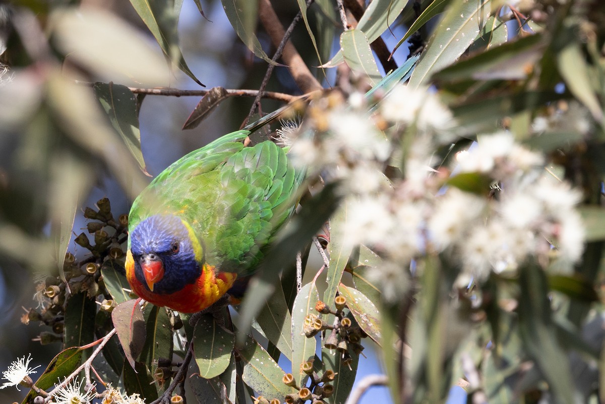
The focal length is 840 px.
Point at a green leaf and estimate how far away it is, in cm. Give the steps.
Location: (287, 251)
Edges: (238, 340), (334, 183)
Apparent span = √((334 − 238)² + (340 − 183)²) = 184 px
Actual span ≈ 9.1 cm
Depth = focal length × actual span ÷ apparent span = 840 × 9.1 ÷ 184 = 41.5 cm
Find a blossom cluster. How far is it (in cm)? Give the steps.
Location: (438, 187)
Edges: (290, 128), (581, 247)
Apparent span = √((581 − 290)² + (247 − 128)²) = 314 px
Actual span ≈ 14.8 cm
Depth = focal length × actual span ÷ apparent span = 840 × 14.8 ÷ 314 = 39.6 cm
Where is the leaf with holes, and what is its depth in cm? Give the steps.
Location: (297, 334)
Edges: (297, 385), (308, 283)
Apparent span = √((308 − 297)² + (385 − 283)²) = 103 px
Actual span ≈ 7.4 cm
Depth = focal length × actual span ÷ apparent span = 840 × 7.4 ÷ 103 = 60.3 cm
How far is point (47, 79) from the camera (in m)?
0.40
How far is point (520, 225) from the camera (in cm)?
38.6
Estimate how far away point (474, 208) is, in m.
0.39
